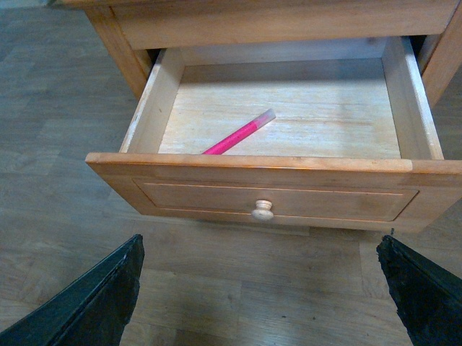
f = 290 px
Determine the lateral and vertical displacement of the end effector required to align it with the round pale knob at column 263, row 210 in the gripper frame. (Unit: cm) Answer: right 2.6 centimeters; down 11.6 centimeters
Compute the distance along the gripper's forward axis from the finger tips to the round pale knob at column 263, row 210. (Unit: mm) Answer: approx. 172 millimeters
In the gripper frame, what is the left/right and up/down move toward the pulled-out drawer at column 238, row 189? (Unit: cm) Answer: left 0.1 centimeters; down 9.3 centimeters
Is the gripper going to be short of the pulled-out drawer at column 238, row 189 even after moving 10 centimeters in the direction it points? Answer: yes
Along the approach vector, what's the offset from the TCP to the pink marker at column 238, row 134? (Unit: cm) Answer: approx. 30.2 centimeters
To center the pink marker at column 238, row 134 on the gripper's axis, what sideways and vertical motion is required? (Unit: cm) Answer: right 0.1 centimeters; down 8.1 centimeters
